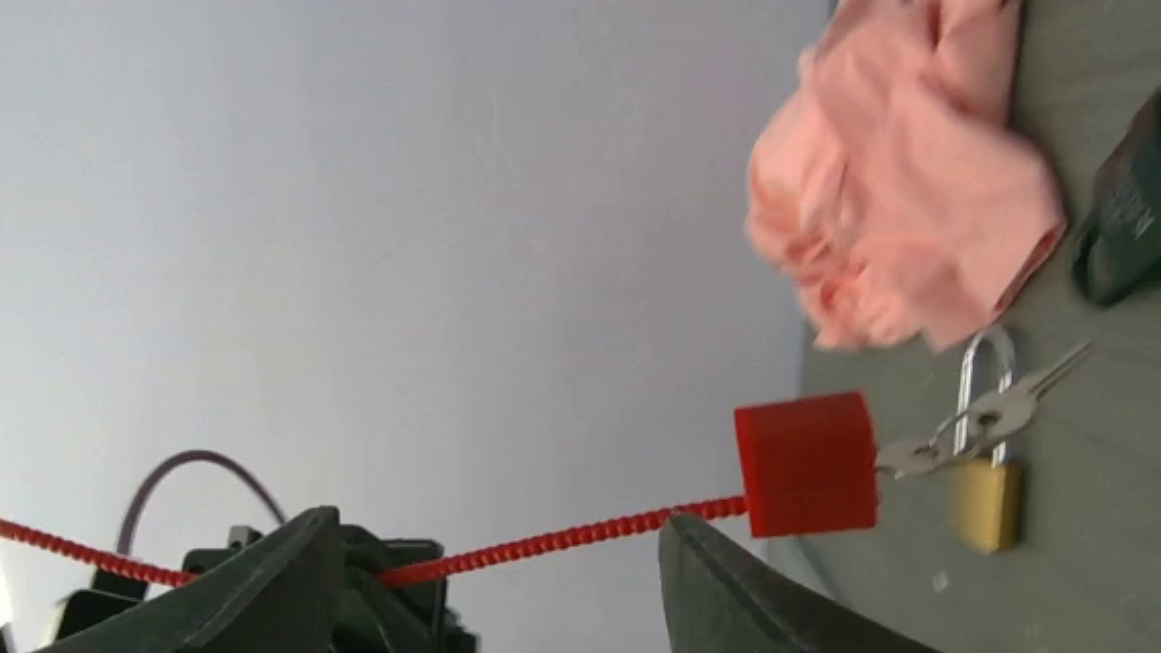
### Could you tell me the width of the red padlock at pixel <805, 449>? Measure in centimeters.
3 centimeters

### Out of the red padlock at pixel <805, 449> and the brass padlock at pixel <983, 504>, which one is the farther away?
the brass padlock

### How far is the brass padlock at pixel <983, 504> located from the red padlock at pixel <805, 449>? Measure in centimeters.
29 centimeters

